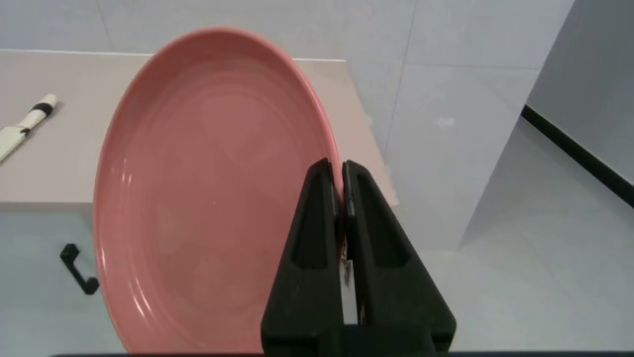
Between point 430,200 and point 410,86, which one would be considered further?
point 430,200

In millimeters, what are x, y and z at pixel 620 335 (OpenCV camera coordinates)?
(1005, 511, 1048)

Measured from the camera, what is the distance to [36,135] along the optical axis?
524 mm

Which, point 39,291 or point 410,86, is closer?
point 39,291

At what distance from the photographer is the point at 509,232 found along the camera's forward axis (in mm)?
1327

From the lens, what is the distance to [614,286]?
1.166 m

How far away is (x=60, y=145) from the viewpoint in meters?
0.505

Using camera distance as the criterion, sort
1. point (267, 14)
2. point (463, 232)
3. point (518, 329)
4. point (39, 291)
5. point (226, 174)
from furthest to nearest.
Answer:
1. point (463, 232)
2. point (518, 329)
3. point (267, 14)
4. point (39, 291)
5. point (226, 174)

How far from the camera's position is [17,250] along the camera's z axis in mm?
480

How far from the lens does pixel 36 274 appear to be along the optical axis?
520mm

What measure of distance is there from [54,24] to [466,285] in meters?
1.487

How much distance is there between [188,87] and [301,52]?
77.6 centimetres

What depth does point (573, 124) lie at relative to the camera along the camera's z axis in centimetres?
166.7

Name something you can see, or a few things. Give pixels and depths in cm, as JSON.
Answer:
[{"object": "pink plate", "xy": [209, 188], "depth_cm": 17.4}]

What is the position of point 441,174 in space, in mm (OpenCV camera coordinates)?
(465, -17, 1171)

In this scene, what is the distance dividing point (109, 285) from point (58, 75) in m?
0.743

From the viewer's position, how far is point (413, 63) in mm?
912

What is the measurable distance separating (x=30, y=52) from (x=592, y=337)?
1838 millimetres
